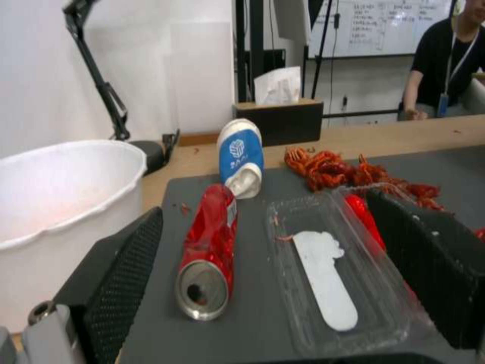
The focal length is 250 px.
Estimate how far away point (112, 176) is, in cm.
38.0
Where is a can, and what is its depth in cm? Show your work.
Pixel: (210, 248)
Edge pixels: (183, 246), (234, 257)
Size in the image = √((234 - 183)² + (257 - 246)²) = 52 px
Actual size ≈ 5.5 cm
Distance from the camera = focal length · actual size / size in the image = 250 · 5.5 / 52 = 26.4 cm
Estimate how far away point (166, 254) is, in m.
0.334
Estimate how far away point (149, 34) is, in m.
0.641
